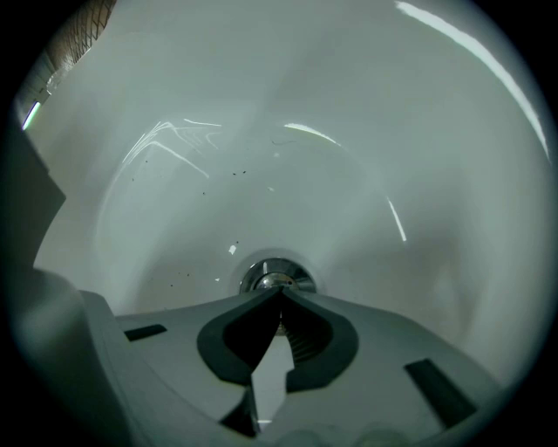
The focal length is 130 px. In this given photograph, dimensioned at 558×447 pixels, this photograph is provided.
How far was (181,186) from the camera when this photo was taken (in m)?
0.155

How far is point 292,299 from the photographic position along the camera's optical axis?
0.084 m

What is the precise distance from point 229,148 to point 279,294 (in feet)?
0.582

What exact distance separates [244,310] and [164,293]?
0.128 meters

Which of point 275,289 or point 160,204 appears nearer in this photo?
point 275,289

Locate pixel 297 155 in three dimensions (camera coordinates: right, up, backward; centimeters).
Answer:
(2.0, 7.0, -13.2)

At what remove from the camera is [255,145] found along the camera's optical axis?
0.474ft

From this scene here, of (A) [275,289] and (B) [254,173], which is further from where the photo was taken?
(B) [254,173]

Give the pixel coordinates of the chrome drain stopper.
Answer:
(277, 277)

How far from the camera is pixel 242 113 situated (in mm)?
153

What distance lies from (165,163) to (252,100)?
0.572 feet

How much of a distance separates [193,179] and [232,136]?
0.258 feet

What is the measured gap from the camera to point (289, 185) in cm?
12.6

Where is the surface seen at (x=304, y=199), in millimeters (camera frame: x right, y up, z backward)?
(24, 21, -122)

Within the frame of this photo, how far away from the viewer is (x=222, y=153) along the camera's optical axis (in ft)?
0.514

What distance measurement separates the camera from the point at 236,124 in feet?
0.520

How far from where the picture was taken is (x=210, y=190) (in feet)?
0.474
